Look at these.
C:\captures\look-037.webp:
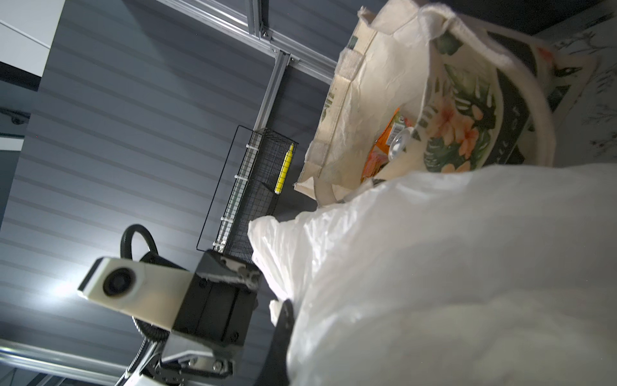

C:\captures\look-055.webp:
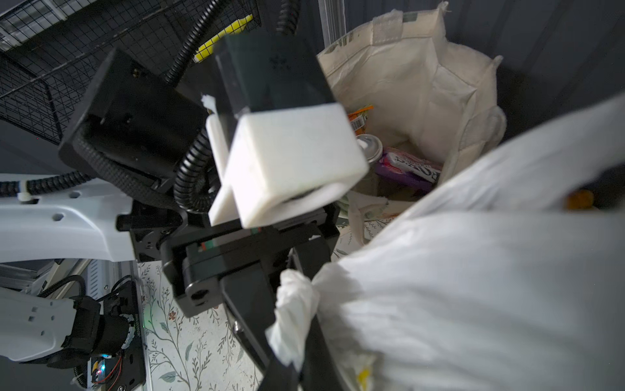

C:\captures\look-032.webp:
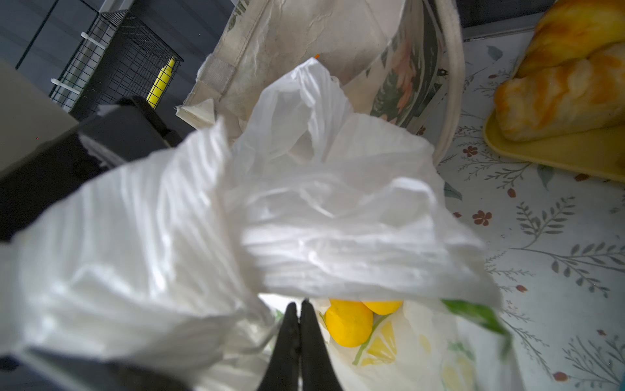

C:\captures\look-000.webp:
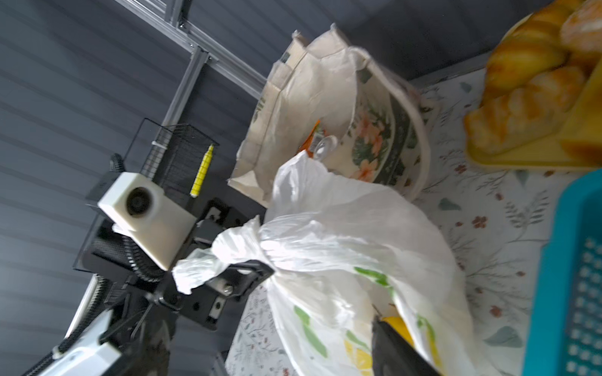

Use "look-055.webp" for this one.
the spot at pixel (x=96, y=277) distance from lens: 53.2 cm
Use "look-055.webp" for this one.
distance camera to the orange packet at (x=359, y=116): 38.4 cm
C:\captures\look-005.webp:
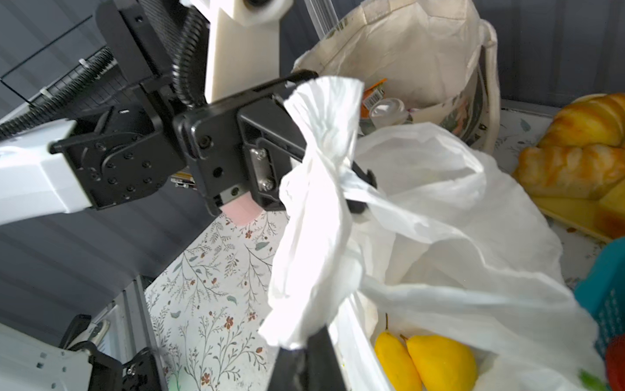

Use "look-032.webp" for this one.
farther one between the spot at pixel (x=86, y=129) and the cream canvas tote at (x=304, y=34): the cream canvas tote at (x=304, y=34)
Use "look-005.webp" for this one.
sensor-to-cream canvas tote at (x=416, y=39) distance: 46.1 cm
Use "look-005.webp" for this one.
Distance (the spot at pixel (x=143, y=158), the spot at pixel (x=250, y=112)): 11.8 cm
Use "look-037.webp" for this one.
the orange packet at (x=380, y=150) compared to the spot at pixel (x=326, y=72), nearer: the orange packet at (x=380, y=150)
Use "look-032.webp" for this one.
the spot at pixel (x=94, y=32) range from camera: 38.7 cm
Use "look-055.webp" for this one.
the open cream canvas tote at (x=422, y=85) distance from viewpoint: 33.4 cm
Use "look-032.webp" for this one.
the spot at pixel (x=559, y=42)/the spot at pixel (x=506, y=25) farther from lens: the spot at pixel (x=506, y=25)
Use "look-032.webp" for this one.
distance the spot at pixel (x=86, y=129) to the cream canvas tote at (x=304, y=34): 32.4 cm
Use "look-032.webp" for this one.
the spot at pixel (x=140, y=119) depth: 8.1 cm
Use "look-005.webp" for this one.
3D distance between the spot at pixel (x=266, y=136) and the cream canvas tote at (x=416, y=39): 41.8 cm
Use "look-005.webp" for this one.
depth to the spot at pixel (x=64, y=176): 21.5 cm
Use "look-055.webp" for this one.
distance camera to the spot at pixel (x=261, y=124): 5.0 cm
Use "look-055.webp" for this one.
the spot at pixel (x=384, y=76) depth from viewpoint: 35.9 cm
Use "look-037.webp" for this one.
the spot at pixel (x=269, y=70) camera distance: 63.8 cm
